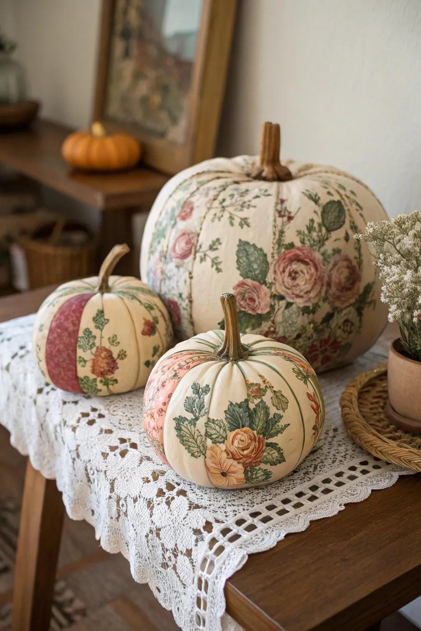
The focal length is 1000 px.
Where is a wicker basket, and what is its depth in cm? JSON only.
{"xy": [56, 260], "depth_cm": 219.2}
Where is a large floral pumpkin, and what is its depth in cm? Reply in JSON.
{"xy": [267, 252], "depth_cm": 122.0}
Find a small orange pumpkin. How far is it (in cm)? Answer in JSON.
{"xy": [100, 149], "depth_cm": 183.8}
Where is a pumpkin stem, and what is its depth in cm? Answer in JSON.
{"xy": [232, 332], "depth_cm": 109.3}
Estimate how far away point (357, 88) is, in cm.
146.4
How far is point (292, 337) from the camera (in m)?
1.249
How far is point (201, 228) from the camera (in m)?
1.251
